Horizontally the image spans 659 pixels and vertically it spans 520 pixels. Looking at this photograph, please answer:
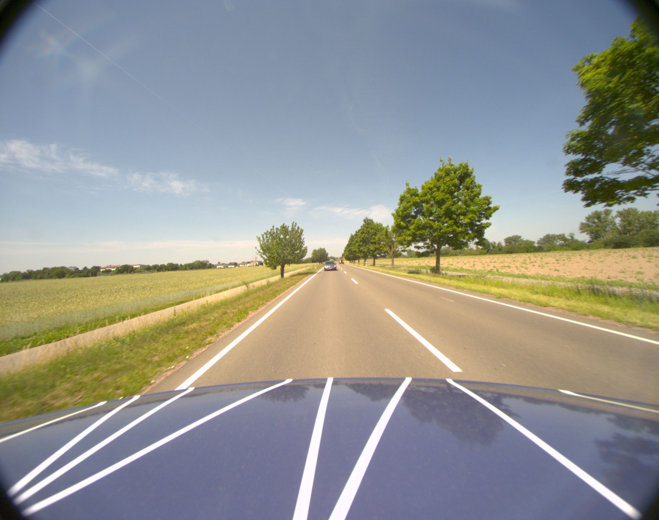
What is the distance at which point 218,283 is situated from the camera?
2563cm

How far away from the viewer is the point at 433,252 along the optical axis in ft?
68.0

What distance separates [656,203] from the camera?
7.70 metres

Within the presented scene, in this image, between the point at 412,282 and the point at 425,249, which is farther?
the point at 425,249

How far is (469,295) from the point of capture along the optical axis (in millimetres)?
9752

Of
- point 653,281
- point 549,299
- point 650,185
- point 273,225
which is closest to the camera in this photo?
point 650,185

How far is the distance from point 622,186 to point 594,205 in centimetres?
94

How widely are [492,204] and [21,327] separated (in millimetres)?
28014

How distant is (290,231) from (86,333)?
1984cm

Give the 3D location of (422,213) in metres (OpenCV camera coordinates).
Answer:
(8.70, -4.65, 21.92)

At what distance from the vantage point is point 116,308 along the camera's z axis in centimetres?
1385

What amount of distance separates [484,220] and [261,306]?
1707 centimetres

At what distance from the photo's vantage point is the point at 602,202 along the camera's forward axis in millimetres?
7335

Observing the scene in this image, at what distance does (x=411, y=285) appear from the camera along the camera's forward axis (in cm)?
1390

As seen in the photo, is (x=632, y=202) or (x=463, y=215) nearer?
(x=632, y=202)

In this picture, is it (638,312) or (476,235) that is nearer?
(638,312)

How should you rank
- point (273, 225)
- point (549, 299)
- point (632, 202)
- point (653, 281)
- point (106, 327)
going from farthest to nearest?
point (273, 225) > point (653, 281) > point (106, 327) > point (549, 299) > point (632, 202)

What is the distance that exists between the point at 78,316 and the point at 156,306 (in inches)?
180

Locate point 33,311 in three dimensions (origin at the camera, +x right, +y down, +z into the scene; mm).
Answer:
(-16015, 2616, 12480)

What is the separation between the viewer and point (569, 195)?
767cm

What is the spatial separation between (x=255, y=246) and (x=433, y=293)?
69.7 ft

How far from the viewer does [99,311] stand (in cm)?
1272

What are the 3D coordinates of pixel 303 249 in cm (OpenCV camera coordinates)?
(-329, -159, 2750)
